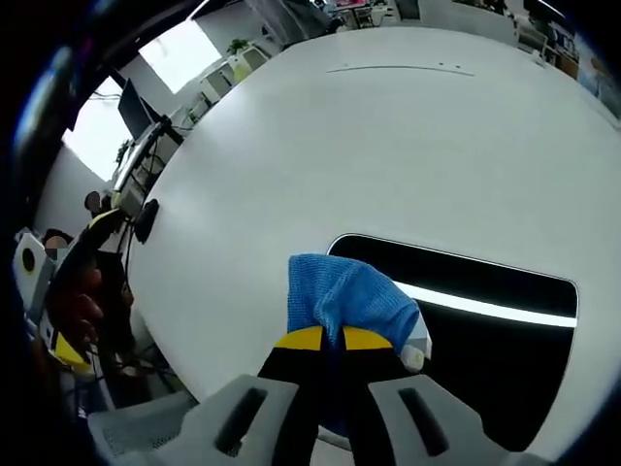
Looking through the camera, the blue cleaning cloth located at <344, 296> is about 11.1 centimetres away.
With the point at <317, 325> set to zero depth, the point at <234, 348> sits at 4.5 centimetres.
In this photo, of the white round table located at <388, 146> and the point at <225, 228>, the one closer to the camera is the white round table located at <388, 146>.
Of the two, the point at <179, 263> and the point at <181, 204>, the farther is the point at <181, 204>.
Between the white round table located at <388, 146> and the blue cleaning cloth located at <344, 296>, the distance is 15.7 centimetres.
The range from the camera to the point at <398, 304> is 10.7 centimetres.
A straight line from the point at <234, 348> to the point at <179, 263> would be 15.5 centimetres long.
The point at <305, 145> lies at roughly 23.1 centimetres from the camera.
